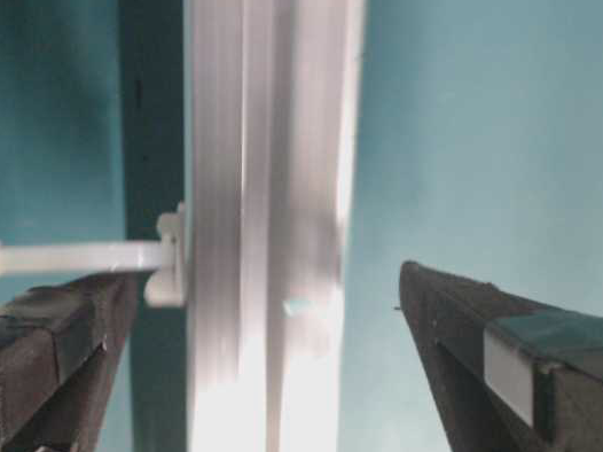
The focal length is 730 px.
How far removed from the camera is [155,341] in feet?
0.671

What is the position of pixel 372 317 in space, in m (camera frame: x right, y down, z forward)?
(0.020, 0.026, 0.207)

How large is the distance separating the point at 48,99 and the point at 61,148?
13 mm

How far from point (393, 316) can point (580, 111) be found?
0.243 feet

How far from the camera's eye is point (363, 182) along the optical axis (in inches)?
7.78

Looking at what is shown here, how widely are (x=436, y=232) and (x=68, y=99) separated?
104 millimetres

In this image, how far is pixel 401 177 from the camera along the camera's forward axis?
0.198 meters

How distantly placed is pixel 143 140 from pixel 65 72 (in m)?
0.026

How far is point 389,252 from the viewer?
203mm

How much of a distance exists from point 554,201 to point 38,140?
13.9 cm

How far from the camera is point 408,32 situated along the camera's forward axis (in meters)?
0.188

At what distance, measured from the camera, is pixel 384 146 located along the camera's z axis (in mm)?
195

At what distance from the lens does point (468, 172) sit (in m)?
0.198

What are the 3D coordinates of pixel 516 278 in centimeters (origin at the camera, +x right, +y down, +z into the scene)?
(6.0, 1.5, 20.6)

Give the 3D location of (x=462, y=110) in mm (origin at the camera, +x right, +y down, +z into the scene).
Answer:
(42, -30, 194)

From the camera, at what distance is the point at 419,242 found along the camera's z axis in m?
0.202

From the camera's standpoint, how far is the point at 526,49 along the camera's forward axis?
191 millimetres
